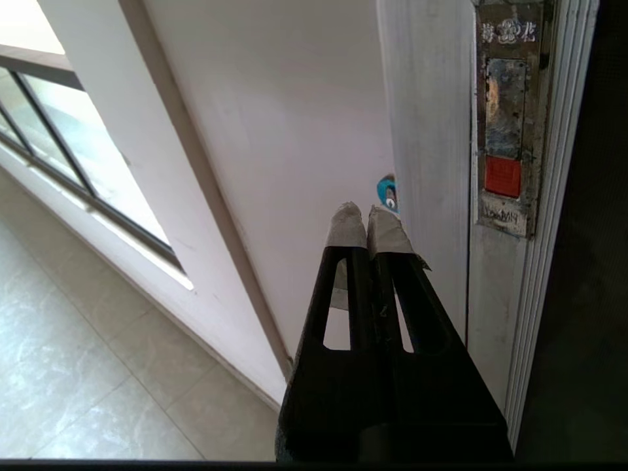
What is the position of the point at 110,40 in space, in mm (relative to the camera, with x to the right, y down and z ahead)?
(-371, -357, 783)

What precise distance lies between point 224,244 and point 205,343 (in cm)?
97.1

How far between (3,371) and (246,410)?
139.3 cm

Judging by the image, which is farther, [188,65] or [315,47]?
[188,65]

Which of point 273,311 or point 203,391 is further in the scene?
point 203,391

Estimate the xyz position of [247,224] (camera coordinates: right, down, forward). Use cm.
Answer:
(-13.9, -2.4, 89.9)

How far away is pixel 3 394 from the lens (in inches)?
81.54

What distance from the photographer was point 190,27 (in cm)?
63.6

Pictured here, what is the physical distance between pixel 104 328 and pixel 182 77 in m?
1.85

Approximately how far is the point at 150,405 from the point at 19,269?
1.62 metres

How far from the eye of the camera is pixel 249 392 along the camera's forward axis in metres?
1.71

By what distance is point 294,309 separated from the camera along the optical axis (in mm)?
963

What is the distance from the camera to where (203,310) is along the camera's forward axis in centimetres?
149.5

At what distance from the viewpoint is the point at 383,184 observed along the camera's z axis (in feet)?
1.72

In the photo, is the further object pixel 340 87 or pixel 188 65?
pixel 188 65

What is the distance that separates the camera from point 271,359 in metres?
1.25

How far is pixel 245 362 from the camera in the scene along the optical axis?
150.5cm
